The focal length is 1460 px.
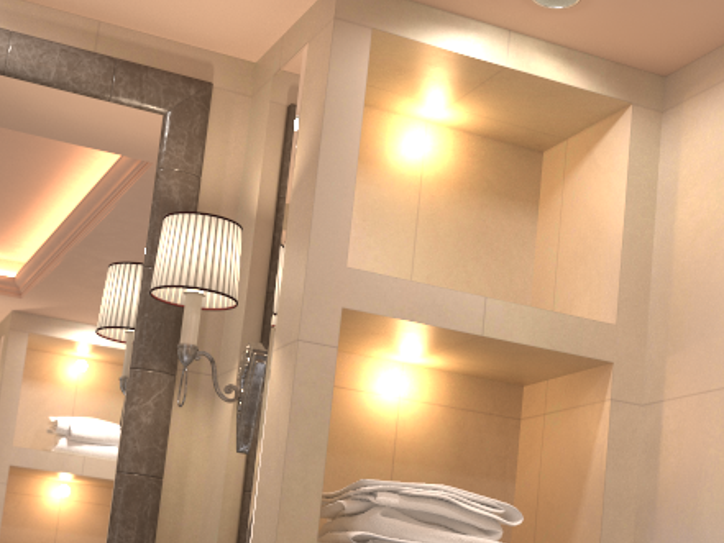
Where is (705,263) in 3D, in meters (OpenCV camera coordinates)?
(0.68, -0.02, 2.87)

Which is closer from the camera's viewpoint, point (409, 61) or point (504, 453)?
point (409, 61)

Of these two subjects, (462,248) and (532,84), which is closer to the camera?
(532,84)

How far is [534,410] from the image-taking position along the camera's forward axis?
323 cm

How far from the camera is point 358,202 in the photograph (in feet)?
10.6

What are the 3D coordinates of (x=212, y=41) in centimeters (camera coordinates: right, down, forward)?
(-32, -50, 325)

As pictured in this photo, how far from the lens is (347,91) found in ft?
9.34

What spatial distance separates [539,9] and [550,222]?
0.59 meters

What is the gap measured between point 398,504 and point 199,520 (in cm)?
55

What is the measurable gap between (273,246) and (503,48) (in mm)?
620

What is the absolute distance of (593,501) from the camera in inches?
115

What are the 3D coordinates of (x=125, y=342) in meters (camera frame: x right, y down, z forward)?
(-0.49, 0.15, 3.06)

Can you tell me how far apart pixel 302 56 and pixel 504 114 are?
508 millimetres

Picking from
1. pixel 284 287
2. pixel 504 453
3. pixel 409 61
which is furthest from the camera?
pixel 504 453

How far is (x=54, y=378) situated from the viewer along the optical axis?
9.80ft

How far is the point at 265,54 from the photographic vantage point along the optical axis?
3.27 meters

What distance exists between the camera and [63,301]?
9.93ft

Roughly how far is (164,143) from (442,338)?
76 cm

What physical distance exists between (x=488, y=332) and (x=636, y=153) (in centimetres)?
54

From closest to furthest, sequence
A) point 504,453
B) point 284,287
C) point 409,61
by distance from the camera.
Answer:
point 284,287
point 409,61
point 504,453

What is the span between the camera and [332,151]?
2.81 meters

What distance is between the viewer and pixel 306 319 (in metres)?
2.72

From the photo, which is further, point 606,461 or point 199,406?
point 199,406
